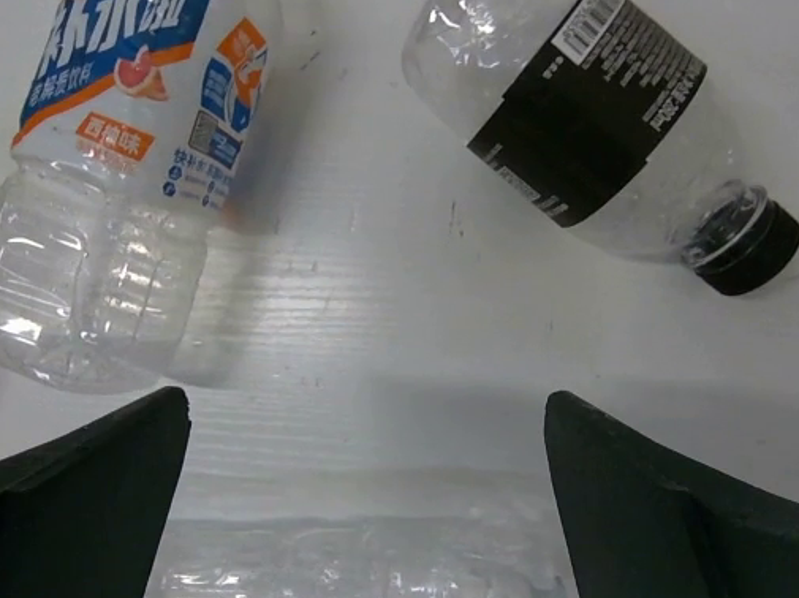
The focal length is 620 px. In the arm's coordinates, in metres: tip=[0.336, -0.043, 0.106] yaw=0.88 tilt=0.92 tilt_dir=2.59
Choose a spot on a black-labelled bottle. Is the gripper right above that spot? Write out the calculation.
Black-labelled bottle: at (565, 87)
Spot straight below the gripper: (414, 383)
Offset right in the picture ≈ 0.050 m
Offset up in the picture ≈ 0.084 m
Picture right, in the arm's axes = (cos(yaw), sin(yaw)) = (cos(0.88), sin(0.88)) = (0.637, 0.771)
Picture up, in the arm's axes = (-sin(yaw), cos(yaw)) = (-0.771, 0.637)
Move = offset right × picture right + offset up × picture up = 0.050 × (0.637, 0.771) + 0.084 × (-0.771, 0.637) = (-0.033, 0.092) m
New position = tip + move = (0.336, -0.043) + (-0.033, 0.092) = (0.303, 0.049) m
Distance to move = √((-0.033)² + 0.092²) = 0.098 m
Lined up (within 0.02 m)? 0.098 ≥ 0.02, so no
